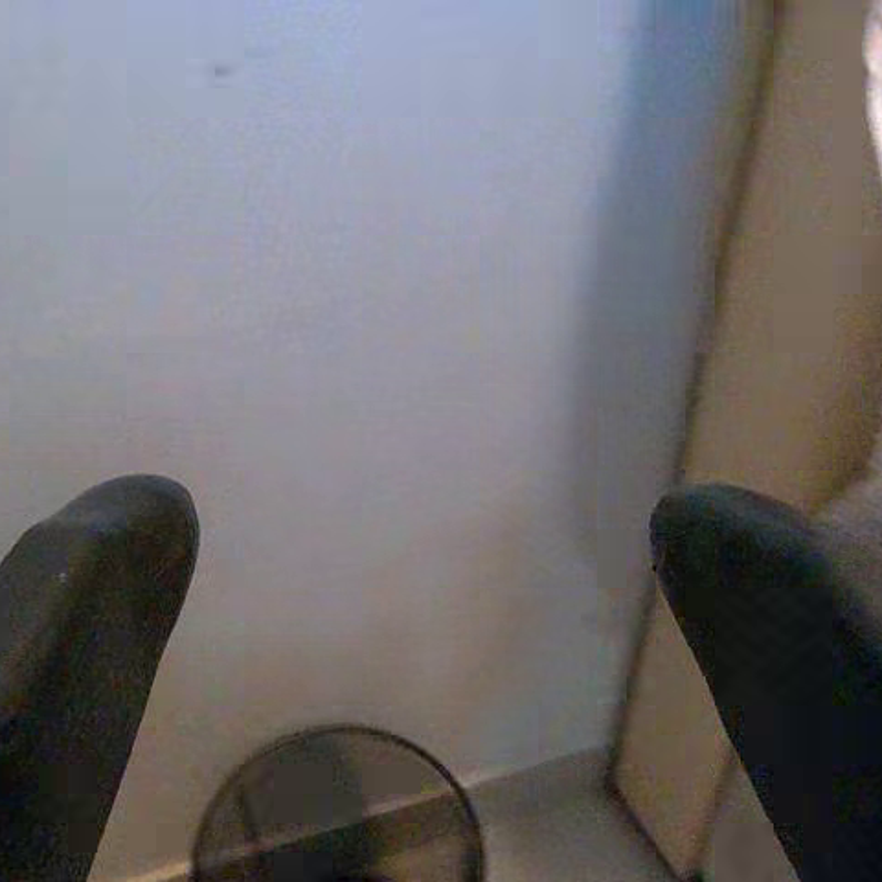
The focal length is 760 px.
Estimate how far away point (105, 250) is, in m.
0.464
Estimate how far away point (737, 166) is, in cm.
54.2
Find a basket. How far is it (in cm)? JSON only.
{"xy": [335, 807], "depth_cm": 79.4}
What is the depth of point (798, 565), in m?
0.076
